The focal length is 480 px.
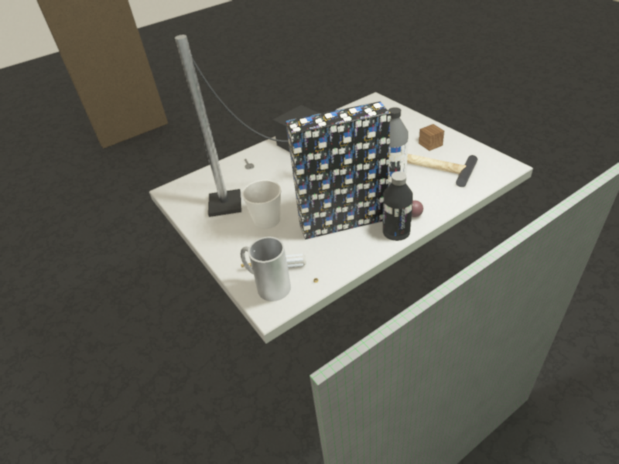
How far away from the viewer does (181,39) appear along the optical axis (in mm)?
907

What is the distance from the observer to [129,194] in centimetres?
279.1

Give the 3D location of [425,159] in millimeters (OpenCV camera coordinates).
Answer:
(296, -185, 1219)

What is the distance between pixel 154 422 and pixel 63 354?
559mm

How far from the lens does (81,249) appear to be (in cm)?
246.5

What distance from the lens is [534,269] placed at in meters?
0.988

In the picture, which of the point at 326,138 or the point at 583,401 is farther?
the point at 583,401

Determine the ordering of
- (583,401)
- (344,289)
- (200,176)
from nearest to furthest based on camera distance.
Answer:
1. (344,289)
2. (200,176)
3. (583,401)

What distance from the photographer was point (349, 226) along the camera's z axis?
1.076 m

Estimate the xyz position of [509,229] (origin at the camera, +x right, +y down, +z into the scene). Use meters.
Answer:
(0.965, -0.013, 2.294)

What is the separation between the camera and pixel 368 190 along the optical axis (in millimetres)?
1023

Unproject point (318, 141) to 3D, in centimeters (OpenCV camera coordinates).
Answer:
(1.7, -17.3, 91.3)

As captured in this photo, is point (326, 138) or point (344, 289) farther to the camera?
point (344, 289)

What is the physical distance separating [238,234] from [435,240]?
4.622ft

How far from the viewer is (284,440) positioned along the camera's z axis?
5.352 feet

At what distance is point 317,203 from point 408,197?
18.9 cm

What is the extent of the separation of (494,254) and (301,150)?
15.89 inches

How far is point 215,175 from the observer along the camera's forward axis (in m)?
1.120

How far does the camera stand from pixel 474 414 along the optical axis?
1.330 metres

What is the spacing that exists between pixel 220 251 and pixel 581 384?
4.613 ft

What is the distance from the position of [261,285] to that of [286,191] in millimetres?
357

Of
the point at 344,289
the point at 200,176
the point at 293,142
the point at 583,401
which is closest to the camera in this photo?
the point at 293,142
